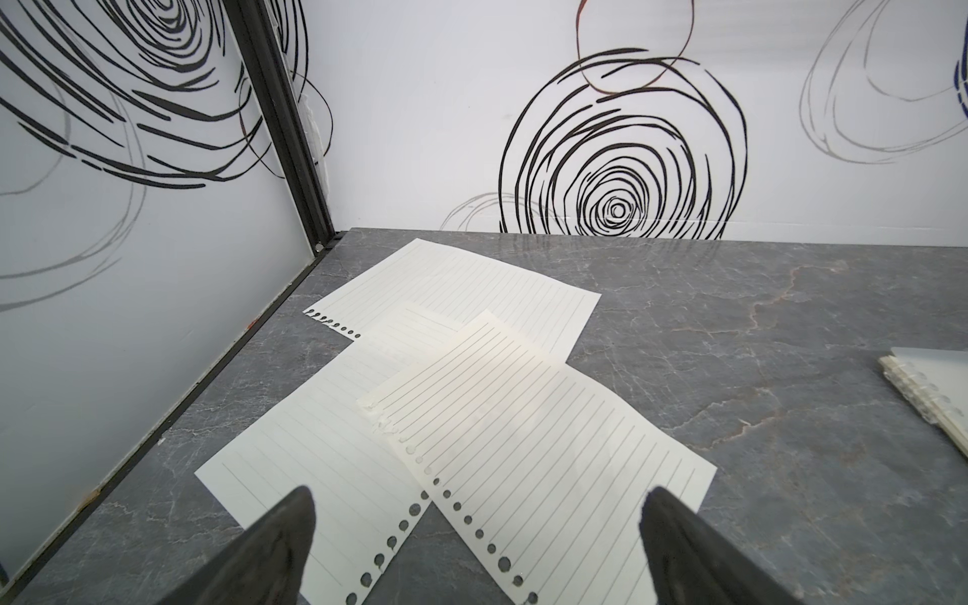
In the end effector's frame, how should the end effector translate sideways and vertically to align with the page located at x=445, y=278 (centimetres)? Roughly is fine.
The gripper should go 4 centimetres to the left and 6 centimetres down.
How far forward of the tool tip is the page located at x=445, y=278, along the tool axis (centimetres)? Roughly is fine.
29 centimetres more.
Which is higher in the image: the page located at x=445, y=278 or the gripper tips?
The page located at x=445, y=278 is higher in the image.
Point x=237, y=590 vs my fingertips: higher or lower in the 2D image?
In the 2D image, point x=237, y=590 appears lower than the fingertips.
